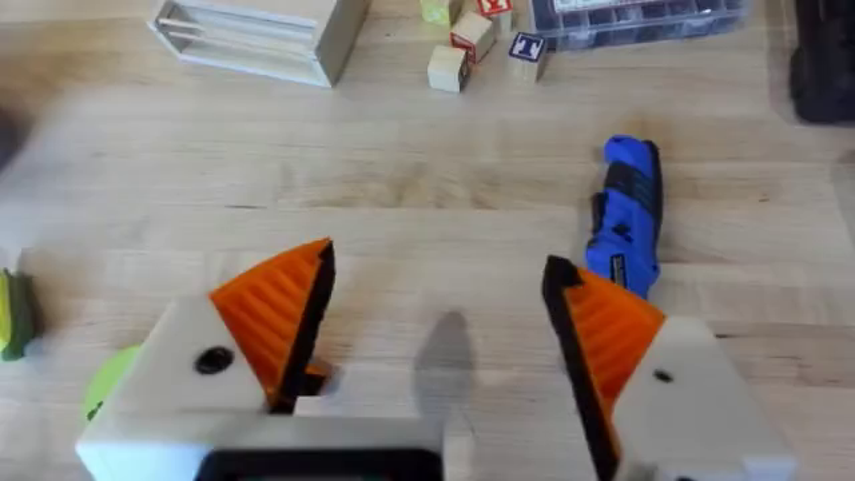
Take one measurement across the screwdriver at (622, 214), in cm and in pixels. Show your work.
Physical span ~ 5.2 cm
Edges: (592, 210), (660, 221)
Span in the image = sqrt((660 - 592)**2 + (221 - 210)**2) = 69 px
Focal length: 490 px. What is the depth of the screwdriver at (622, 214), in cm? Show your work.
Depth = focal length * physical span / span in the image = 490 * 5.2 / 69 = 36.9 cm
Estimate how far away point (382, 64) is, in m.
0.495
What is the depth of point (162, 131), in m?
0.498
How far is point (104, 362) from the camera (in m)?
0.426
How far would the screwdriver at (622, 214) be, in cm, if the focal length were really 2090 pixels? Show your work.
Depth = focal length * physical span / span in the image = 2090 * 5.2 / 69 = 157.5 cm
